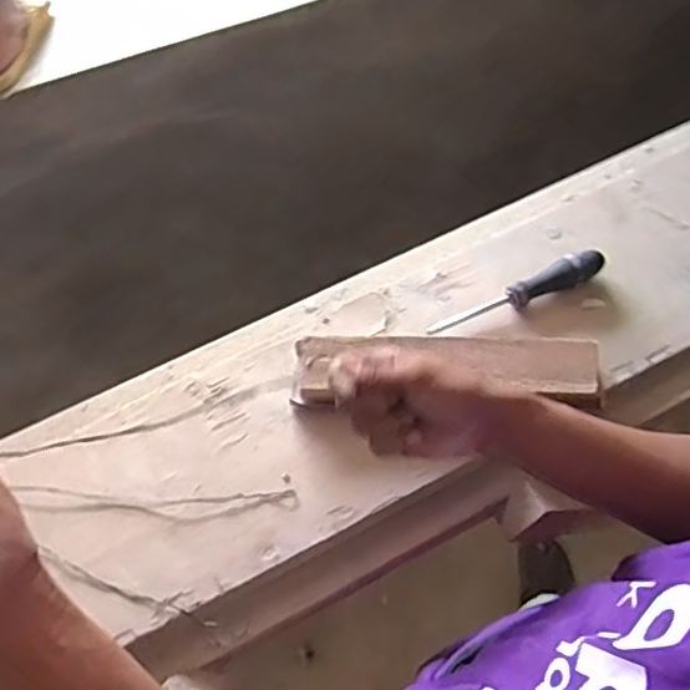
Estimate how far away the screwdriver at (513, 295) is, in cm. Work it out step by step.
Opposite edges: (429, 334), (598, 250)
Real size across the line of sight ≈ 19.0 cm
Apparent size = √((598 − 429)² + (334 − 250)²) = 189 px
Focal length ≈ 710 px
Distance from the camera = focal length × real size / apparent size = 710 × 19.0 / 189 = 71.4 cm
